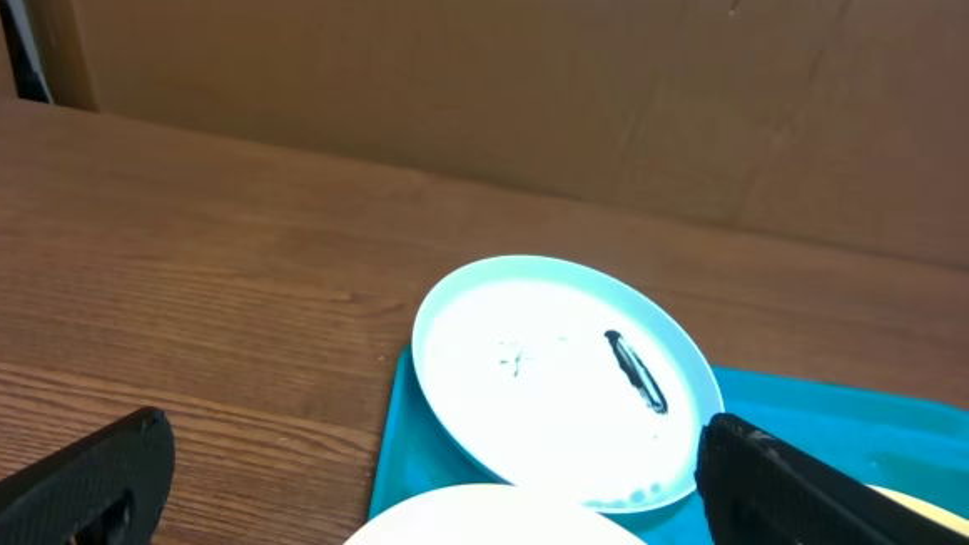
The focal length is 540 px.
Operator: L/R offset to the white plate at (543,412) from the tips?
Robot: right: 0.063m
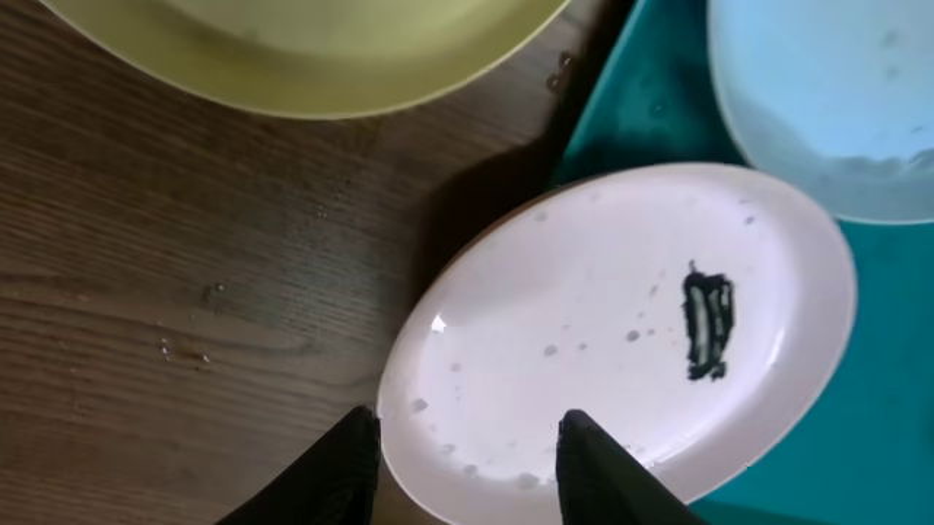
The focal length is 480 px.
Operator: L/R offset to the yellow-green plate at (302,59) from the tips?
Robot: left: 0.052m
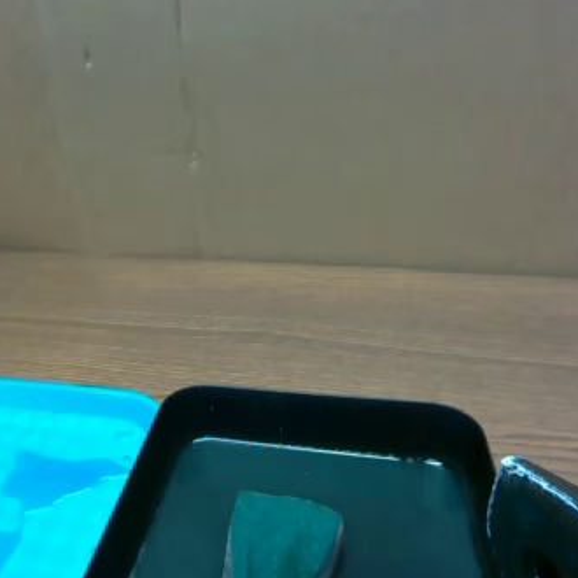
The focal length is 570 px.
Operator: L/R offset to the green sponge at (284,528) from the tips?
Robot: right: 0.033m
